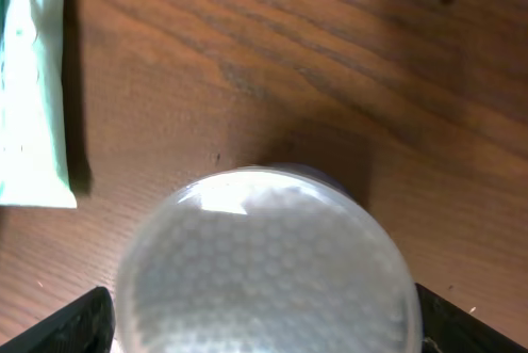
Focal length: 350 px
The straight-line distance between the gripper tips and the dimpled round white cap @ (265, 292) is 8 mm.
